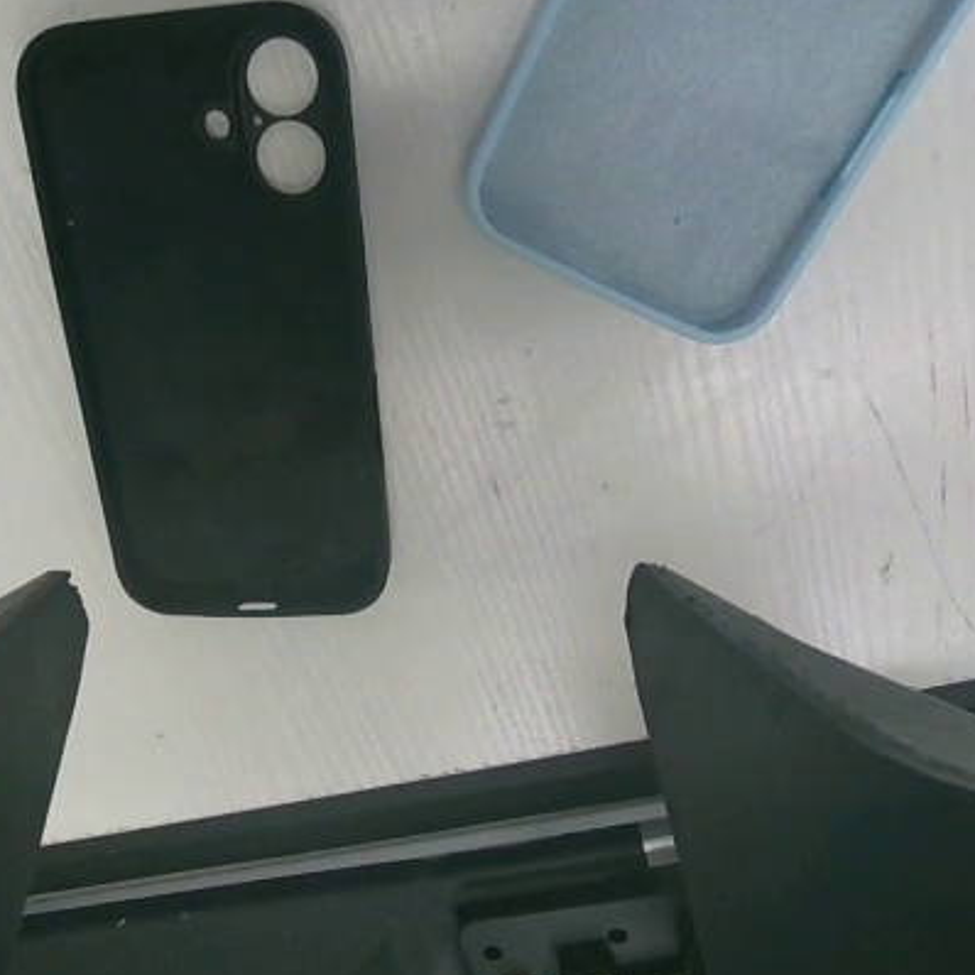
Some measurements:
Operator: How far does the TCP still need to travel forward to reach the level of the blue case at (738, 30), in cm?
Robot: 11.3
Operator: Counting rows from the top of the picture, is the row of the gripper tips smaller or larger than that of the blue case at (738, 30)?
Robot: larger
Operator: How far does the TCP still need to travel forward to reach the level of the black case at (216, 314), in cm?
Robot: 9.7
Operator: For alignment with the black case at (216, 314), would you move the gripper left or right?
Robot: left
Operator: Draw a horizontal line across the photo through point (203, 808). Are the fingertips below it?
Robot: no
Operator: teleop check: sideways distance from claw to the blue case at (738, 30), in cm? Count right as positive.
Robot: +7.8
